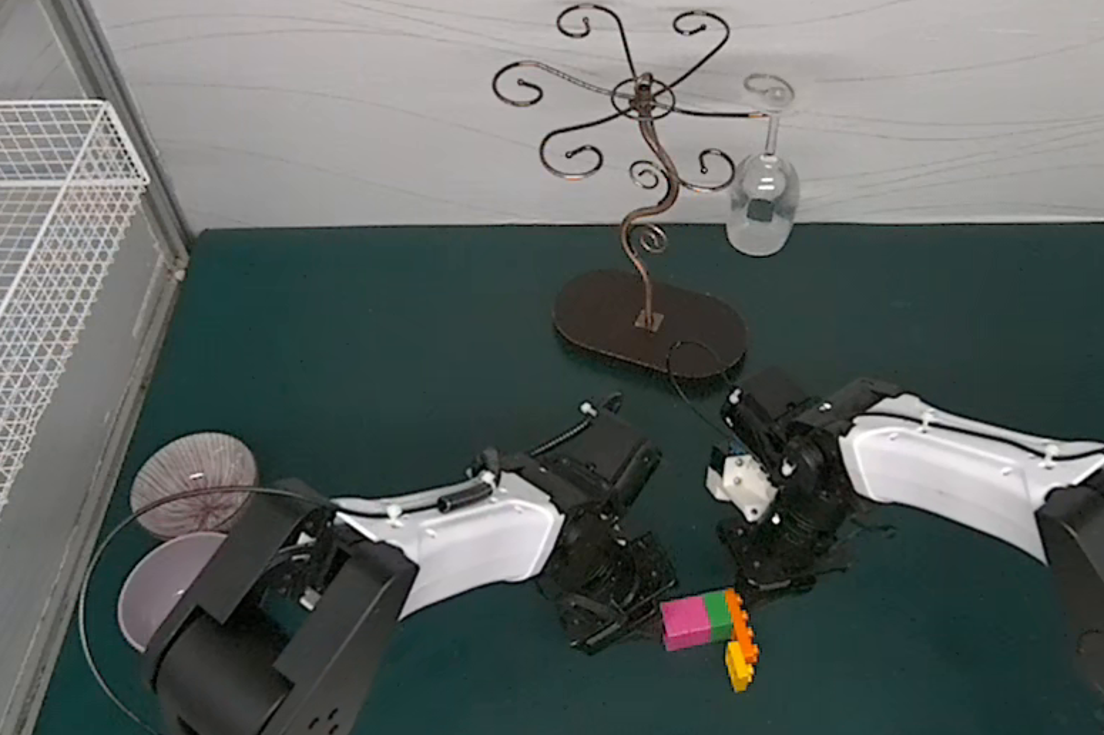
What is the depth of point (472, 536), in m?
0.59
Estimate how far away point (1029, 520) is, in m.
0.55
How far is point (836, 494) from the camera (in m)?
0.72
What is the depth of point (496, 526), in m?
0.62
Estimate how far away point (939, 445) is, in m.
0.66
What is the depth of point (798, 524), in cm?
81.4
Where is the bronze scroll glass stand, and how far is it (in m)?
(626, 318), 1.129 m
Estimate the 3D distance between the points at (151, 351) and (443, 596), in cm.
76.9
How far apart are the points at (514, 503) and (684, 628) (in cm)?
29.9
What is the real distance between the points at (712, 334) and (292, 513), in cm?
67.4
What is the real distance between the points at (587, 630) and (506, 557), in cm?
23.4
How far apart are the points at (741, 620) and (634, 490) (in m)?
0.19
